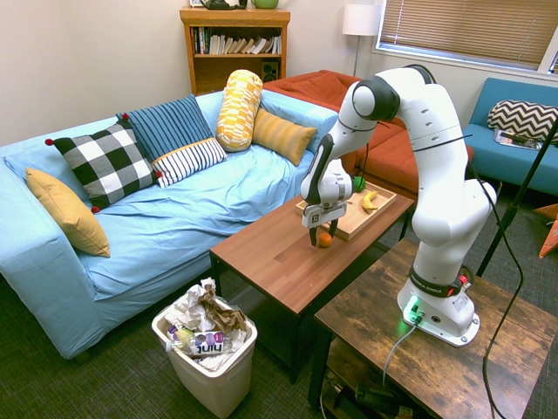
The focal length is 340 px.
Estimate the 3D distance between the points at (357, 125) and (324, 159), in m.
0.140
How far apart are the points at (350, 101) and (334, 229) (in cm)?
56.4
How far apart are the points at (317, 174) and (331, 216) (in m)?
0.294
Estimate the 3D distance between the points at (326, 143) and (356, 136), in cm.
8.9
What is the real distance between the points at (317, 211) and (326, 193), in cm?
16.1
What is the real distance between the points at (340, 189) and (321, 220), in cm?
19.9
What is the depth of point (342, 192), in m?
1.125
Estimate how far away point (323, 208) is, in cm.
126.6
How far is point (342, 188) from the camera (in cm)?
112.1
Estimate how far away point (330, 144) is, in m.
0.997
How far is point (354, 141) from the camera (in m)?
0.981
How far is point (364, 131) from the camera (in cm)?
95.8
